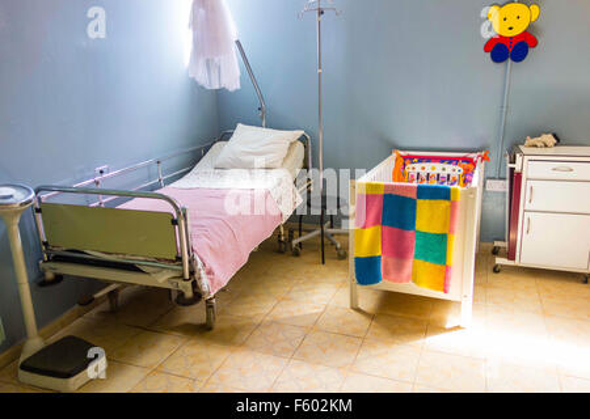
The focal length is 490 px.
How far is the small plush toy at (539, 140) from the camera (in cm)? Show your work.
Edge pixels: (524, 141), (559, 141)
True size ≈ 21.6 cm
Size in pixels = 559 - 524 = 35 px
Depth = focal length · true size / size in pixels = 490 · 21.6 / 35 = 302.4 cm
